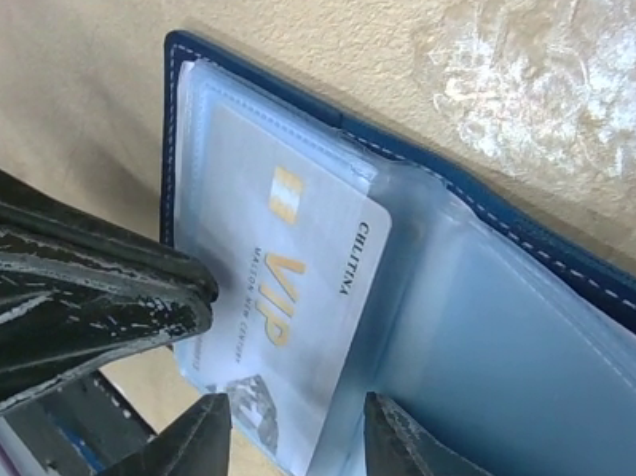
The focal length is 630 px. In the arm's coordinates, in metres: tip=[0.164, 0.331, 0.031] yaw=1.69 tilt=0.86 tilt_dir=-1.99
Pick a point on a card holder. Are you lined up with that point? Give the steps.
Card holder: pixel (515, 362)
Where the gripper would land, going straight down: (310, 398)
Offset right in the picture ≈ 0.047 m
Offset up in the picture ≈ 0.028 m
Picture right, in the arm's axes = (cos(yaw), sin(yaw)) = (cos(1.69), sin(1.69)) = (-0.119, 0.993)
Picture up, in the arm's axes = (-sin(yaw), cos(yaw)) = (-0.993, -0.119)
Move = offset right × picture right + offset up × picture up = 0.047 × (-0.119, 0.993) + 0.028 × (-0.993, -0.119) = (-0.033, 0.043) m
Target = tip + move = (0.164, 0.331) + (-0.033, 0.043) = (0.131, 0.374) m
Length of the move = √((-0.033)² + 0.043²) = 0.054 m
Lined up (within 0.02 m)? 0.054 ≥ 0.02, so no
